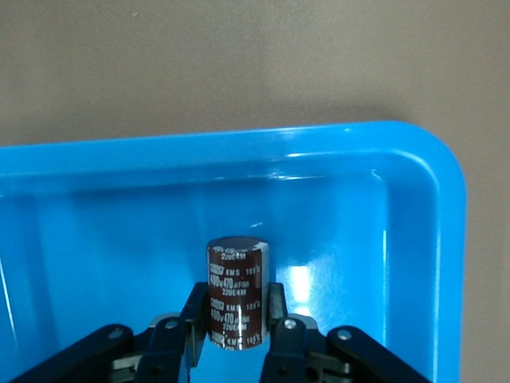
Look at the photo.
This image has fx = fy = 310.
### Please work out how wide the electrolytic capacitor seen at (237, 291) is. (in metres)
Width-wise, the electrolytic capacitor seen at (237, 291) comes in at 0.027 metres.

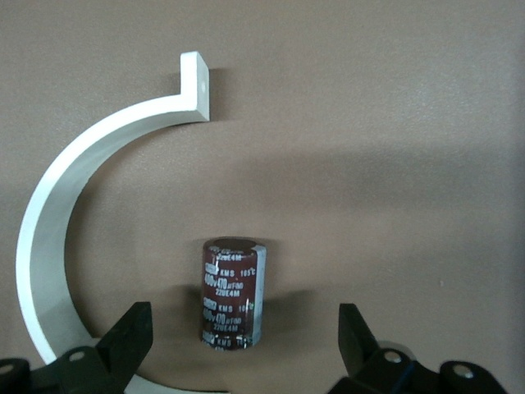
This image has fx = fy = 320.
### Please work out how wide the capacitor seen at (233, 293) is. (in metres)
Width-wise, the capacitor seen at (233, 293) comes in at 0.028 metres.

